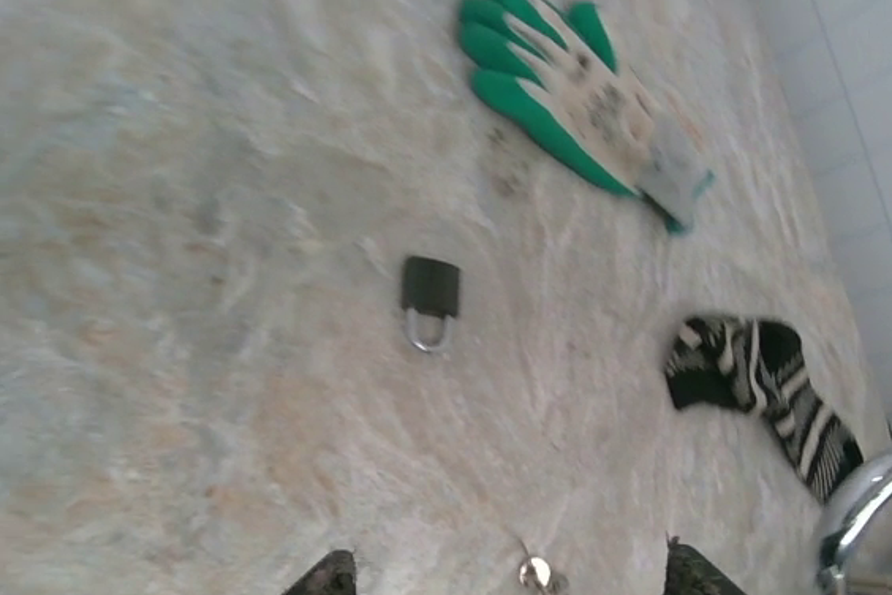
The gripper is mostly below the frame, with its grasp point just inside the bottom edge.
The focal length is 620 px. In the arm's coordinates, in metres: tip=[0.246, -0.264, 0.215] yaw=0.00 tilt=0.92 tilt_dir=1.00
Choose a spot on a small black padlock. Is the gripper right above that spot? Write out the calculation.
Small black padlock: at (429, 290)
Going straight down, the gripper lands at: (224, 548)
Gap right in the picture ~ 0.086 m
Gap up in the picture ~ 0.130 m
Picture right, in the arm's axes = (cos(yaw), sin(yaw)) = (cos(0.00), sin(0.00)) = (1.000, 0.000)
Picture up, in the arm's axes = (-sin(yaw), cos(yaw)) = (0.000, 1.000)
Move = gap right * picture right + gap up * picture up = 0.086 * (1.000, 0.000) + 0.130 * (0.000, 1.000) = (0.086, 0.130) m
Target = tip + move = (0.246, -0.264) + (0.086, 0.130) = (0.332, -0.134) m
Distance to move = sqrt(0.086**2 + 0.130**2) = 0.156 m
Lined up (within 0.02 m)? 0.156 >= 0.02, so no
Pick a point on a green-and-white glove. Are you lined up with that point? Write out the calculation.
Green-and-white glove: at (574, 81)
Going straight down, the gripper lands at: (224, 548)
Gap right in the picture ~ 0.184 m
Gap up in the picture ~ 0.296 m
Picture right, in the arm's axes = (cos(yaw), sin(yaw)) = (cos(0.00), sin(0.00)) = (1.000, 0.000)
Picture up, in the arm's axes = (-sin(yaw), cos(yaw)) = (0.000, 1.000)
Move = gap right * picture right + gap up * picture up = 0.184 * (1.000, 0.000) + 0.296 * (0.000, 1.000) = (0.184, 0.296) m
Target = tip + move = (0.246, -0.264) + (0.184, 0.296) = (0.430, 0.032) m
Distance to move = sqrt(0.184**2 + 0.296**2) = 0.349 m
Lined up (within 0.02 m)? 0.349 >= 0.02, so no
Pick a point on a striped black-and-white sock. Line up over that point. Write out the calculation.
Striped black-and-white sock: at (764, 385)
Going straight down, the gripper lands at: (224, 548)
Gap right in the picture ~ 0.373 m
Gap up in the picture ~ 0.113 m
Picture right, in the arm's axes = (cos(yaw), sin(yaw)) = (cos(0.00), sin(0.00)) = (1.000, 0.000)
Picture up, in the arm's axes = (-sin(yaw), cos(yaw)) = (0.000, 1.000)
Move = gap right * picture right + gap up * picture up = 0.373 * (1.000, 0.000) + 0.113 * (0.000, 1.000) = (0.373, 0.113) m
Target = tip + move = (0.246, -0.264) + (0.373, 0.113) = (0.619, -0.151) m
Distance to move = sqrt(0.373**2 + 0.113**2) = 0.390 m
Lined up to begin with (within 0.02 m)? 0.390 >= 0.02, so no
